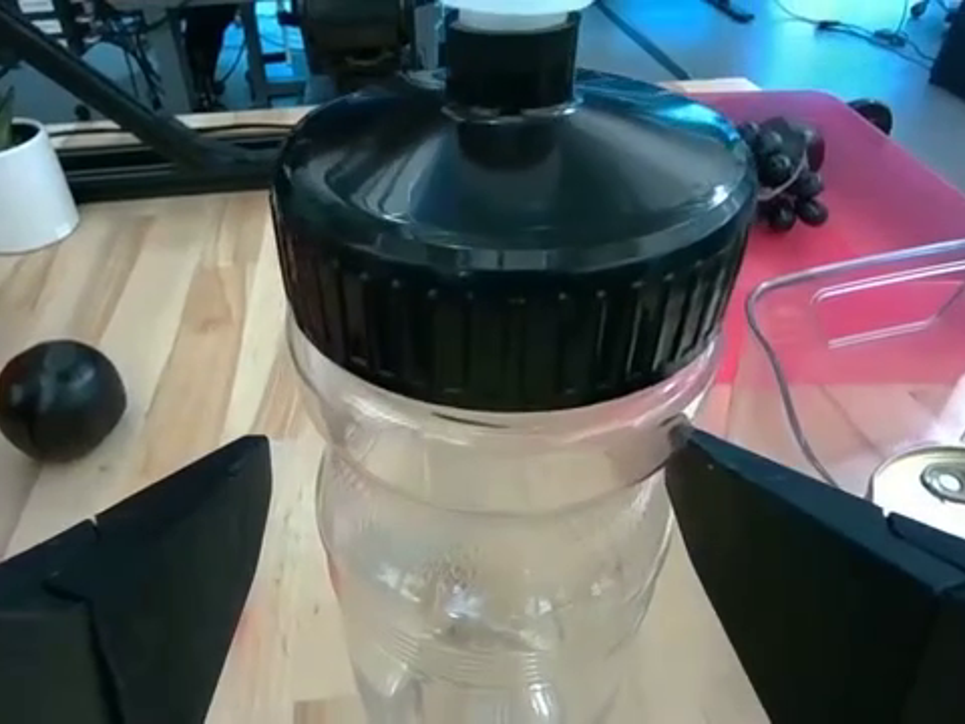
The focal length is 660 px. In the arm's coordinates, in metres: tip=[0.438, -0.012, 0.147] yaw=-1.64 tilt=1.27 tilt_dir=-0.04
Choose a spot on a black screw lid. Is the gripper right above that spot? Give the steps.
Black screw lid: pixel (511, 202)
Spot straight below the gripper: (485, 467)
Error right in the picture ≈ 0.004 m
Error up in the picture ≈ -0.003 m
Picture right, in the arm's axes = (cos(yaw), sin(yaw)) = (cos(-1.64), sin(-1.64)) = (-0.069, -0.998)
Picture up, in the arm's axes = (-sin(yaw), cos(yaw)) = (0.998, -0.069)
Move = error right × picture right + error up × picture up = 0.004 × (-0.069, -0.998) + (-0.003) × (0.998, -0.069) = (-0.003, -0.004) m
New position = tip + move = (0.438, -0.012) + (-0.003, -0.004) = (0.435, -0.016) m
Length of the move = √((-0.003)² + (-0.004)²) = 0.005 m
Lined up (within 0.02 m)? 0.005 < 0.02, so yes
